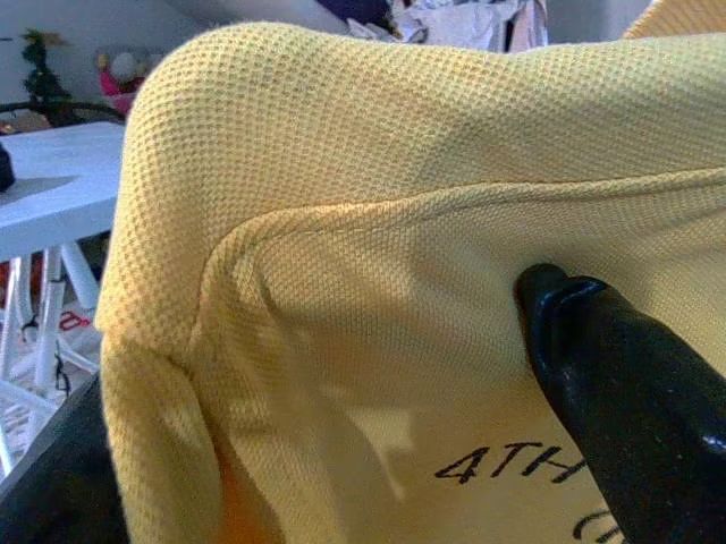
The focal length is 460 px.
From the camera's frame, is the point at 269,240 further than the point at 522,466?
No

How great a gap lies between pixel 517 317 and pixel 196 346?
0.062 meters

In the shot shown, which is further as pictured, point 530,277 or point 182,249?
point 530,277

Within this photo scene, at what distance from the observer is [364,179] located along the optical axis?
0.071m

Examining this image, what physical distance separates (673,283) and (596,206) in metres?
0.034

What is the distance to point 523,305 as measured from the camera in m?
0.090

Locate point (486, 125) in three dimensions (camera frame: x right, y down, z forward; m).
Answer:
(0.018, -0.022, 0.070)

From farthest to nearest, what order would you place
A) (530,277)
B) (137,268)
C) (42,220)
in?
1. (42,220)
2. (530,277)
3. (137,268)

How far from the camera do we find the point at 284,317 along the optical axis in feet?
0.254

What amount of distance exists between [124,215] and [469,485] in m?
0.101

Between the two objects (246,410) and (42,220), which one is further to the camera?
(42,220)

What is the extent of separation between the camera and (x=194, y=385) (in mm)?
63

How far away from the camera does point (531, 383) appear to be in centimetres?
9.9

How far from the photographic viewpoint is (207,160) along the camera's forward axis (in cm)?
6.4

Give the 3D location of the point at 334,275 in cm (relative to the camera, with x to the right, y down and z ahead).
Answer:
(-0.6, 0.1, 7.8)

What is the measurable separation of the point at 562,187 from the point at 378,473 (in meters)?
0.075

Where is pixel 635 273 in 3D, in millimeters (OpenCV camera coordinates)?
(58, 1, 99)

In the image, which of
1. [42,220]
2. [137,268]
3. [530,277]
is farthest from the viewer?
[42,220]

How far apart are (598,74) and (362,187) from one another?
40 mm

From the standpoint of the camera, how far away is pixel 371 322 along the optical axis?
85 millimetres

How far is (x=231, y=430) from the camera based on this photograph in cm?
7.2

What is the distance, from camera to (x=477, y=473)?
115mm
